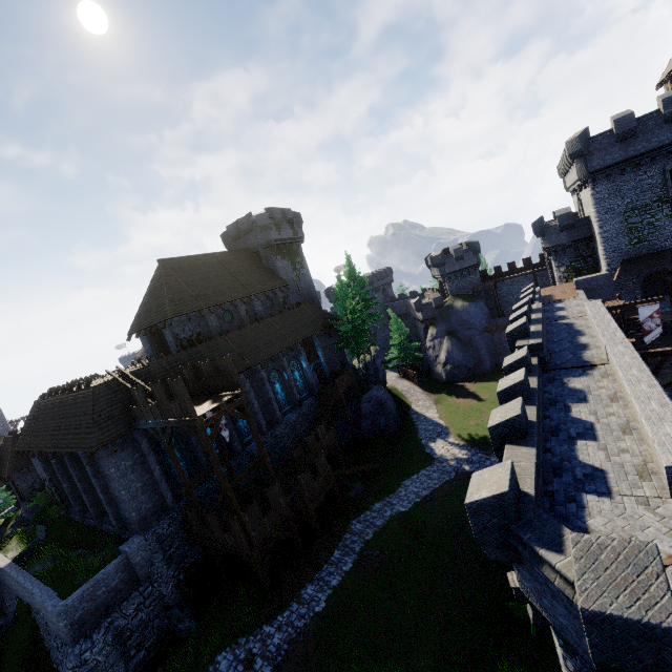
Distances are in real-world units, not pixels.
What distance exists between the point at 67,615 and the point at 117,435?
845 centimetres

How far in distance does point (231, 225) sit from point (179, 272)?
37.4ft

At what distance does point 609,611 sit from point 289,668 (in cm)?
1554

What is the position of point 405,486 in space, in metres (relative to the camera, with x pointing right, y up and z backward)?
(5.78, -12.47, -27.81)

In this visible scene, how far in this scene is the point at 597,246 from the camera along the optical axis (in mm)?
33312

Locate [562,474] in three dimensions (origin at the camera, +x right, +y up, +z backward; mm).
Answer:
(7550, -4607, -11211)

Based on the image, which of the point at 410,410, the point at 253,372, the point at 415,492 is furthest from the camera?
the point at 410,410

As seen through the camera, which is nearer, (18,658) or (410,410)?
(18,658)

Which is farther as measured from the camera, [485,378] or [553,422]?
[485,378]

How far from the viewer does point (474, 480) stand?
995 cm

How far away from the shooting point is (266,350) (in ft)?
102

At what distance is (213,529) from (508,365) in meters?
18.8

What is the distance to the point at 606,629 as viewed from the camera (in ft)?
19.3

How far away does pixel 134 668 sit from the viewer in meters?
17.0

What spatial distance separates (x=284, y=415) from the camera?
3144 cm

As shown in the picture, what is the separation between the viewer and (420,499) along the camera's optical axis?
25.7m

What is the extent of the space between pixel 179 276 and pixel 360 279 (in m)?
20.7

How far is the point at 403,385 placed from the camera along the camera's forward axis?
47.8m

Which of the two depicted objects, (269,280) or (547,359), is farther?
(269,280)

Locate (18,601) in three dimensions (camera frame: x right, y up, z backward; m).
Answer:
(-20.74, -17.31, -21.94)

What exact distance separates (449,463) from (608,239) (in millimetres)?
25414

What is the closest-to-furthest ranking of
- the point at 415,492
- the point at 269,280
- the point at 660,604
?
1. the point at 660,604
2. the point at 415,492
3. the point at 269,280

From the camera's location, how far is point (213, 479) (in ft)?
79.7
